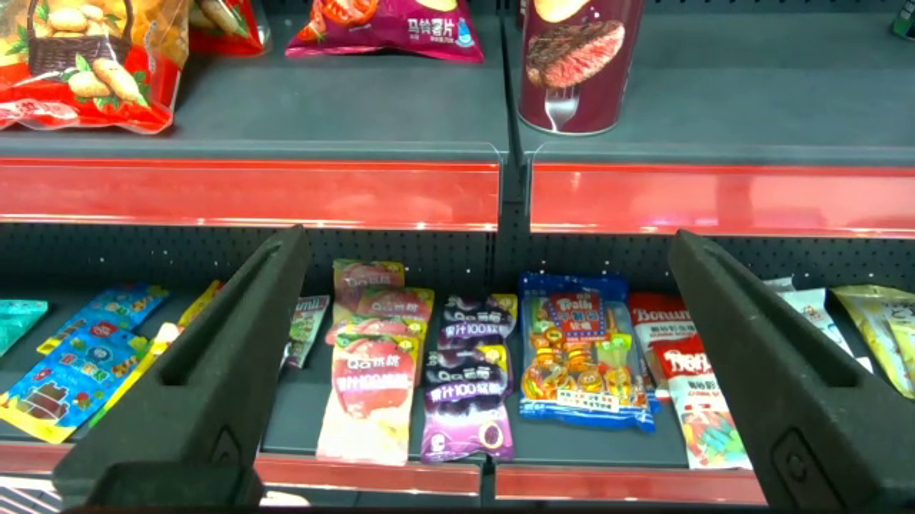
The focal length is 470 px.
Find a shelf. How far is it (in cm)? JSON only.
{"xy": [358, 116], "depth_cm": 30.8}
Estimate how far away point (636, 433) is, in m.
0.570
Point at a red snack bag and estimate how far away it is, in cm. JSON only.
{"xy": [86, 57], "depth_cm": 29.0}
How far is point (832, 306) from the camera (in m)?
0.727
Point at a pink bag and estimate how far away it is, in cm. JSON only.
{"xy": [382, 26], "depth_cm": 37.6}
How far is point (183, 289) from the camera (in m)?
0.763
